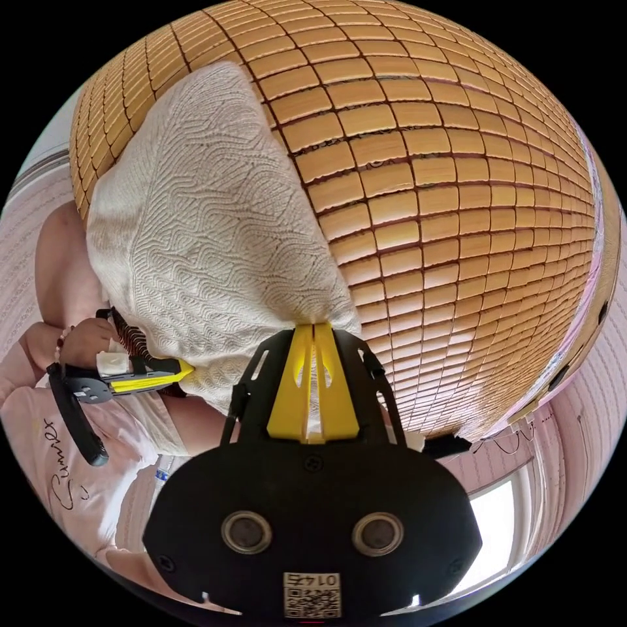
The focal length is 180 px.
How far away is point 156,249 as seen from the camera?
10.9 centimetres

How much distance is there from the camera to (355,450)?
4.7 cm

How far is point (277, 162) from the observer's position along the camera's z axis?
7.8 centimetres
